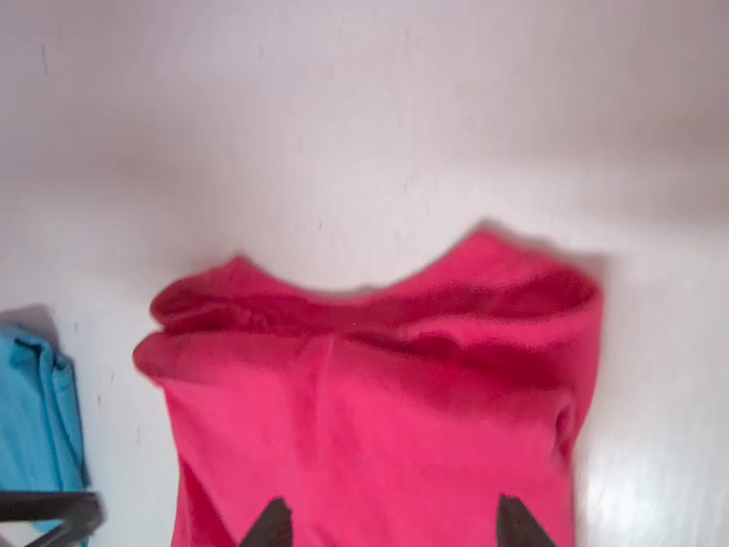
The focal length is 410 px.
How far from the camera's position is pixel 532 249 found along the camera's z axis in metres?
0.169

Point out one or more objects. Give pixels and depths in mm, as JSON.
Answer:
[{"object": "folded teal-blue t-shirt", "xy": [0, 405], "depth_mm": 453}, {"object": "pink t-shirt", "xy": [377, 405], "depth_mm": 183}]

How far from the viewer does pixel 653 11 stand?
138 mm

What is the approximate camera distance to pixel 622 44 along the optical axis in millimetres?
144

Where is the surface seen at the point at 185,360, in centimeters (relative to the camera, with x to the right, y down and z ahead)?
(-10.4, 4.8, 25.2)

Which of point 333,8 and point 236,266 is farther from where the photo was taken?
point 236,266

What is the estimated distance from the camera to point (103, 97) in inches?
12.56

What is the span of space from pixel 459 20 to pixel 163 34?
19.9 cm

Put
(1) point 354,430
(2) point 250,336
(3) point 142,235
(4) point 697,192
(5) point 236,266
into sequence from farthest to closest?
(3) point 142,235 > (5) point 236,266 > (2) point 250,336 > (1) point 354,430 > (4) point 697,192

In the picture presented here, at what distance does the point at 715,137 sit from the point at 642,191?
0.026m

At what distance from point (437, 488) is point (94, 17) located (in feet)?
1.199

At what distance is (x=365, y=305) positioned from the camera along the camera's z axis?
21.7cm

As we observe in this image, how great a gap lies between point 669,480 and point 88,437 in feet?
1.484

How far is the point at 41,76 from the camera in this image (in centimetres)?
36.0

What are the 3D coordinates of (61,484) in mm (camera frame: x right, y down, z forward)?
(-279, 184, 405)

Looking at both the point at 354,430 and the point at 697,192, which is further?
the point at 354,430

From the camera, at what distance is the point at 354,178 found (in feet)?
0.695

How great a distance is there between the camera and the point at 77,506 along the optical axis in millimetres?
202
